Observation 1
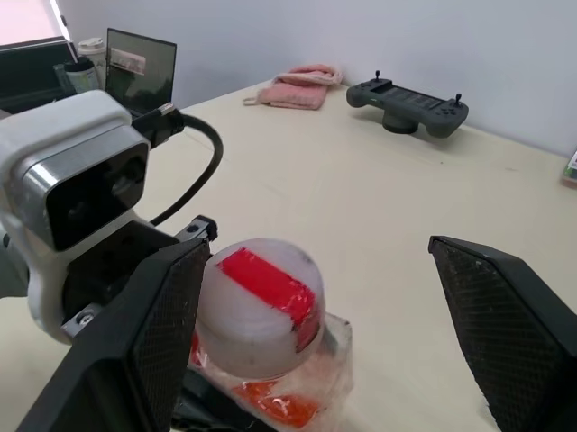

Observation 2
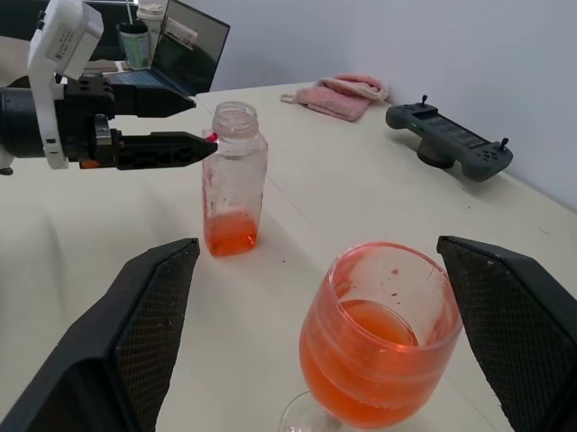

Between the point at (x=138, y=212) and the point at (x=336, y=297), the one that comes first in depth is the point at (x=336, y=297).
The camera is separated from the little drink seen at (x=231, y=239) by 376 mm.
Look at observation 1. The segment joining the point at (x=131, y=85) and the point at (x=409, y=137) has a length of 795 mm.
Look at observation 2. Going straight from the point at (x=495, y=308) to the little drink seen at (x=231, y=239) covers 316 mm.
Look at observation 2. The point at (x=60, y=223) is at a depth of 386 mm.
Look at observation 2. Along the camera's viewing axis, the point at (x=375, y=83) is 761 mm out.
